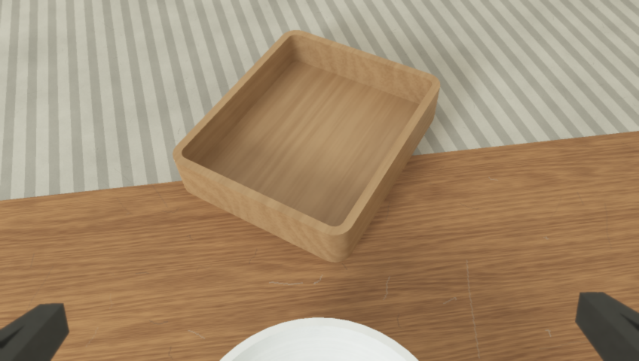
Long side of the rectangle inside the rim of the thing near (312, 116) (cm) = 13.1 centimeters
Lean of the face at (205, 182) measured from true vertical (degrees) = 0 deg
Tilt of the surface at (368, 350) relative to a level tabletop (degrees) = 69 deg
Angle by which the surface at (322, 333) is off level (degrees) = 77 deg
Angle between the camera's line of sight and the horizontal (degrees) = 53 deg
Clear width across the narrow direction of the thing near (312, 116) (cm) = 11.0 centimeters
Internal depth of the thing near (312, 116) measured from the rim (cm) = 2.5 centimeters
